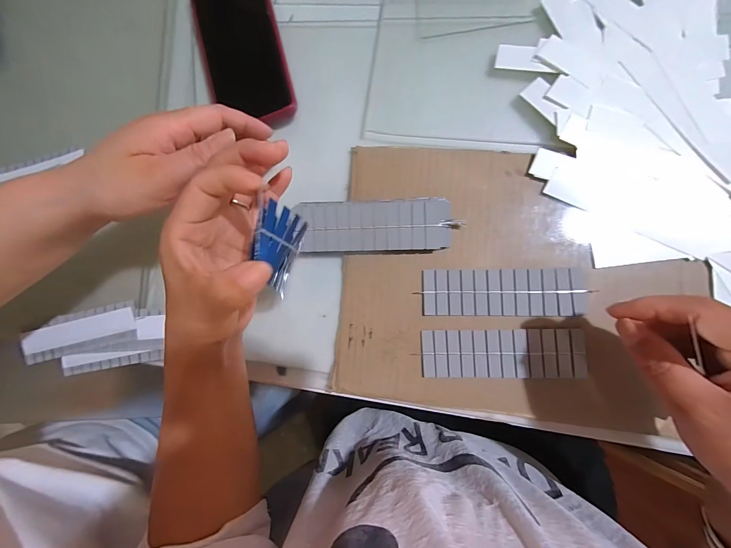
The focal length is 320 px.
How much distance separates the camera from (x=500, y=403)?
0.27m

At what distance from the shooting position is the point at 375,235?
10.93 inches

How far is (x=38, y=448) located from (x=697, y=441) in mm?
509

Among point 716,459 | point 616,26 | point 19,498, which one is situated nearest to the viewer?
point 716,459

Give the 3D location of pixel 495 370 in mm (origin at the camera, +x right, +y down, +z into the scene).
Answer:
(108, 80, 266)

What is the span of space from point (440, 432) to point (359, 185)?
0.829 ft

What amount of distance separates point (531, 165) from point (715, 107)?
0.456 ft

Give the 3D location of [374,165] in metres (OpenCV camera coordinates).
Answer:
(0.009, -0.100, 0.295)

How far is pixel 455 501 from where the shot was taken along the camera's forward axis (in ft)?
0.78

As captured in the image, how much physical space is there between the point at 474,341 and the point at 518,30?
27.2 centimetres

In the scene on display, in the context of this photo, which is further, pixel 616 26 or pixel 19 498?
pixel 616 26

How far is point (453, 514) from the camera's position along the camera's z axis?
0.23m

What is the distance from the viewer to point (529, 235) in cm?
27.1

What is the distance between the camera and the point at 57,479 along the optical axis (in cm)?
27.8

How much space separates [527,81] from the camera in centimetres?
27.4

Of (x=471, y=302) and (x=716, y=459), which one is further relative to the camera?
(x=471, y=302)

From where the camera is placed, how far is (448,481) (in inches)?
10.38

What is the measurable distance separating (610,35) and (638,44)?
23 mm

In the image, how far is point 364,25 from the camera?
0.31 meters

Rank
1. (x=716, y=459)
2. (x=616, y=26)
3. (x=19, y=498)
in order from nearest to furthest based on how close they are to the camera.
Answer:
1. (x=716, y=459)
2. (x=19, y=498)
3. (x=616, y=26)

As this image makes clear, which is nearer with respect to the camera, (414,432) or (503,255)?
(503,255)

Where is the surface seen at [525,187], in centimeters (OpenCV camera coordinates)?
(13.6, -7.4, 27.3)

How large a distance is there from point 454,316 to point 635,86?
0.24 m
